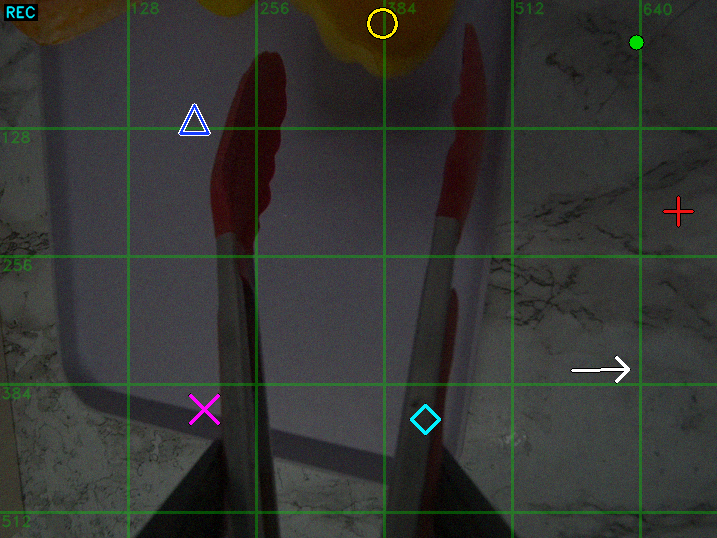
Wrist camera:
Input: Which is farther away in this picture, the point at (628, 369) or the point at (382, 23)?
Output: the point at (628, 369)
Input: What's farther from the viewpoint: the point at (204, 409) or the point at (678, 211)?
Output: the point at (204, 409)
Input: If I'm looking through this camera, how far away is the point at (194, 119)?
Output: 7.5 in
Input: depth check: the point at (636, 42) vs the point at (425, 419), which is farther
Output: the point at (636, 42)
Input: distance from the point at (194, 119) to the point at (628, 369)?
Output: 10.3 in
